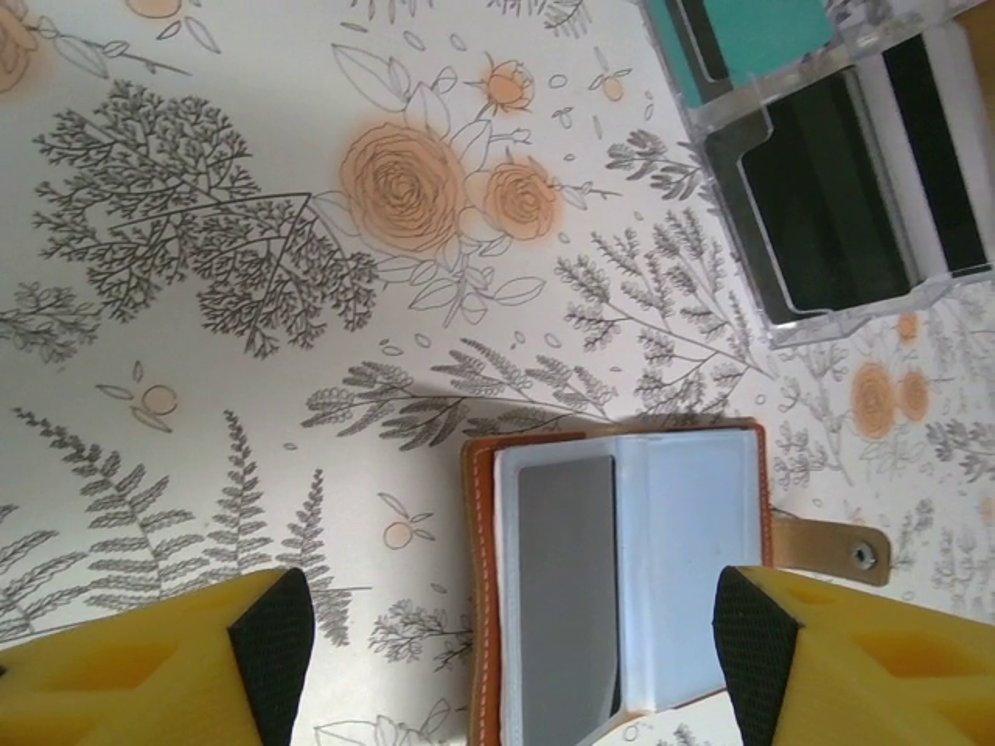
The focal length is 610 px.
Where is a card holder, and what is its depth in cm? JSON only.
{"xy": [782, 543], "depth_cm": 25.1}
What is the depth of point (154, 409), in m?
0.148
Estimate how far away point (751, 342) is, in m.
0.262
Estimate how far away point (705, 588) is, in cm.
22.4
